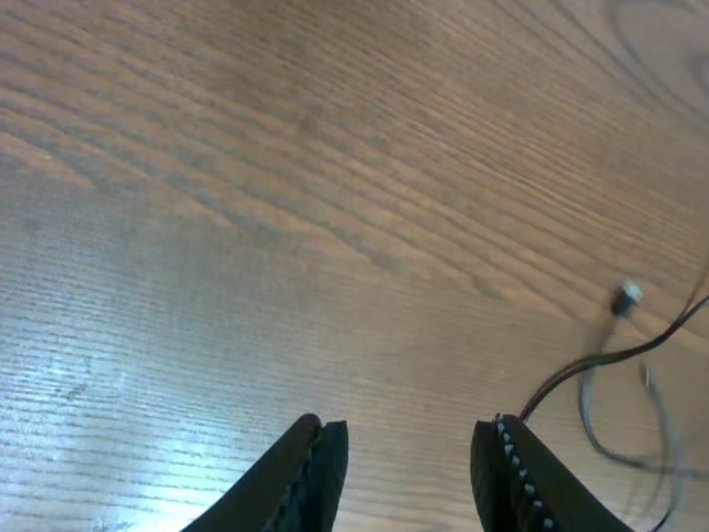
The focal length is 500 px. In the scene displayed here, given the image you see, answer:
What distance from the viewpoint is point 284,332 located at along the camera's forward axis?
319 millimetres

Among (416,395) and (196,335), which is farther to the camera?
(416,395)

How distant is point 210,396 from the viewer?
0.309 metres

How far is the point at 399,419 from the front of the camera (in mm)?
354

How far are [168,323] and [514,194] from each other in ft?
0.815

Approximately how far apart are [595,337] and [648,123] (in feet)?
0.617

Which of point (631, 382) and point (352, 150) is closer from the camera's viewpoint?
point (352, 150)

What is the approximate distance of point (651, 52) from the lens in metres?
0.387

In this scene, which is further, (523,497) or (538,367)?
(538,367)

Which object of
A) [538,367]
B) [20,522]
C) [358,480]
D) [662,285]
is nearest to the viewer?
[20,522]

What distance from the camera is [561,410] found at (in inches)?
15.86

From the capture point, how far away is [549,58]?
35.5 centimetres

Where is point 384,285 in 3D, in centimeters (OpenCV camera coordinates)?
(2.1, 1.3, 33.6)

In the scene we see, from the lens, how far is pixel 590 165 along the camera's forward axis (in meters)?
0.381

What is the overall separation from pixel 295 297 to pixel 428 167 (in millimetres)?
124

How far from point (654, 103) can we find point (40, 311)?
1.518ft

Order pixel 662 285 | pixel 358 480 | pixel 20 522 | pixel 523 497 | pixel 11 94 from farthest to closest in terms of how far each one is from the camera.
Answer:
pixel 662 285 > pixel 358 480 > pixel 20 522 > pixel 11 94 > pixel 523 497

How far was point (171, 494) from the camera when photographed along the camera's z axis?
1.015ft

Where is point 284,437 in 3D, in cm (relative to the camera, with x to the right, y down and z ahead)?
(-1.1, 2.8, 8.3)

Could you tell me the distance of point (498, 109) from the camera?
347 millimetres

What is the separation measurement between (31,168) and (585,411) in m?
0.429

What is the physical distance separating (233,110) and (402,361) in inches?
7.66

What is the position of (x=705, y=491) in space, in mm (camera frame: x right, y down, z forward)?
(373, 241, 486)
